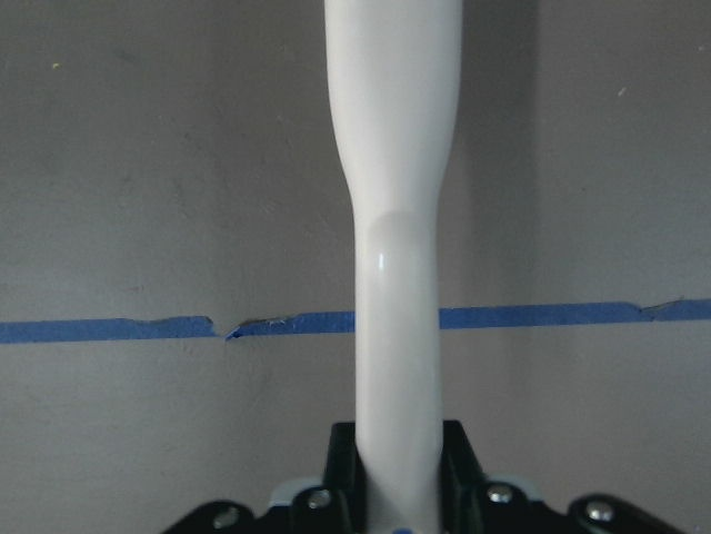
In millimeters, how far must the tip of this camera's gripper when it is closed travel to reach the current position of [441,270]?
90

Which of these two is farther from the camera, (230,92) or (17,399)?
(17,399)

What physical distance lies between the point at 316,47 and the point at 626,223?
15.0 centimetres

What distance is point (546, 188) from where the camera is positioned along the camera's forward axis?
219 mm

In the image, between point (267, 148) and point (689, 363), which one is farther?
point (689, 363)

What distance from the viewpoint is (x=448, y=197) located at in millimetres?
219

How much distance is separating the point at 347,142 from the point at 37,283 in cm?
16.3

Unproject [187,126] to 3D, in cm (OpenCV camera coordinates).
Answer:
(-6.9, -5.8, 21.1)

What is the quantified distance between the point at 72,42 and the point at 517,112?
18.0cm

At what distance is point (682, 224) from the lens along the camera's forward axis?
224 mm

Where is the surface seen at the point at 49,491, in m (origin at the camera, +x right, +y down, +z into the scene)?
(-0.148, 0.107, 0.247)

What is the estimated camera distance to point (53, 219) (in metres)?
0.22

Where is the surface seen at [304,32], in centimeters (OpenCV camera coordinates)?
(-2.1, -9.3, 20.4)

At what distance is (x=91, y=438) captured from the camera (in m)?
0.24

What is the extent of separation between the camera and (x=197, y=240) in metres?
0.22

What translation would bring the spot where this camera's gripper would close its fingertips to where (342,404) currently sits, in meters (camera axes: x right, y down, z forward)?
(-0.019, 0.005, 0.079)

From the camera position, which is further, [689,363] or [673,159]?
[689,363]

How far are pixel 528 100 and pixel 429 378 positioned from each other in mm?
135

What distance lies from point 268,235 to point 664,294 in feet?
0.58

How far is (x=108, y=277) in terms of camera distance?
22.4 centimetres

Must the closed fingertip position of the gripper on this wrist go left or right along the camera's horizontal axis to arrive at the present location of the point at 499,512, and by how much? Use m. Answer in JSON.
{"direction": "right", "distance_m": 0.017}

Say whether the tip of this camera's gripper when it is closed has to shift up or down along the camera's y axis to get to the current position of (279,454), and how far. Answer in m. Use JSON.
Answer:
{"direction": "down", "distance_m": 0.030}

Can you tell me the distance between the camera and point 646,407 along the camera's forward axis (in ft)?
0.80

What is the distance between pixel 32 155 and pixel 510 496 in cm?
21.7

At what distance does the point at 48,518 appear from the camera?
250mm
